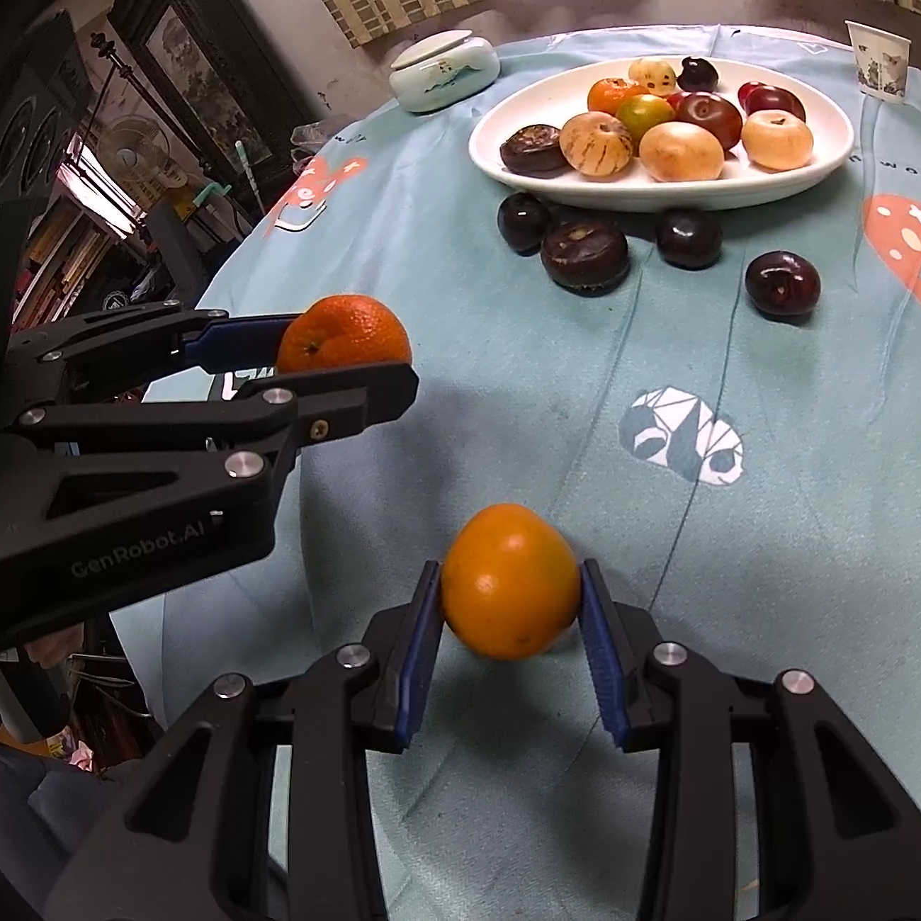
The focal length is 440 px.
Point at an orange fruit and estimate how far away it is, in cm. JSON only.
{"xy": [509, 574], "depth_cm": 10.0}
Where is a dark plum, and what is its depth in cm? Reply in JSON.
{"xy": [785, 285], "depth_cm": 13.3}
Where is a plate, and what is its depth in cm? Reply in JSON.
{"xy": [556, 97], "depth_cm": 26.5}
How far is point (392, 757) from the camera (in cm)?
12.9
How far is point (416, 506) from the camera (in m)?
0.17
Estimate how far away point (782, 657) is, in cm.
10.5
